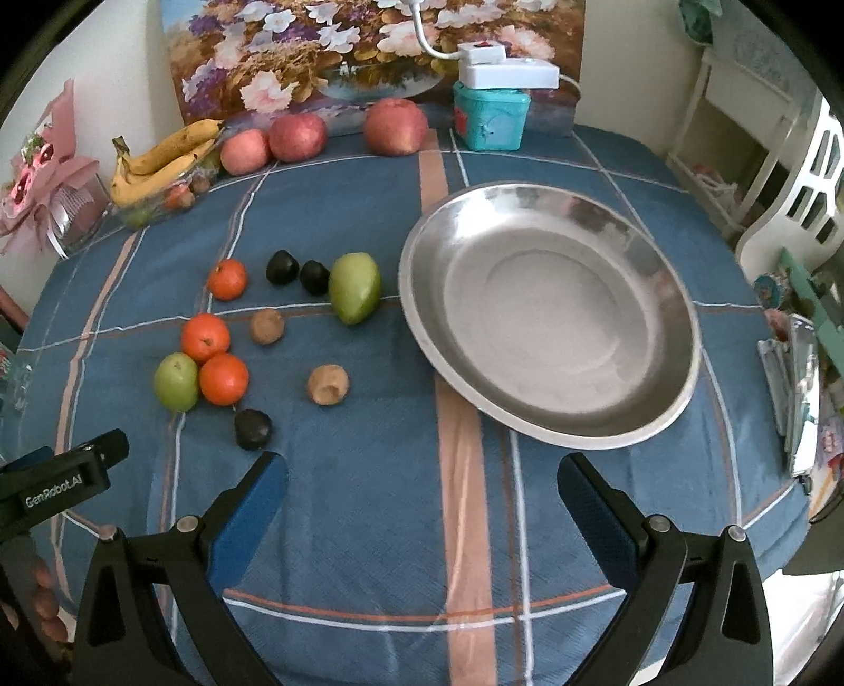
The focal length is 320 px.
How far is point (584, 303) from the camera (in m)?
0.226
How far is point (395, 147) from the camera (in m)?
0.302
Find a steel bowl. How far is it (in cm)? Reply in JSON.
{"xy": [540, 303], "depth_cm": 22.6}
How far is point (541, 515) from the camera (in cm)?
16.2
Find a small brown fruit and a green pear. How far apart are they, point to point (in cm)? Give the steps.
Small brown fruit: at (329, 379), depth ~ 18.7 cm
Green pear: at (356, 279), depth ~ 20.1 cm
Difference across the image ~ 6.4 cm
Depth difference = 20.1 - 18.7 = 1.4 cm
Straight-line distance = sqrt(difference across the image**2 + depth difference**2) = sqrt(6.4**2 + 1.4**2) = 6.6 cm
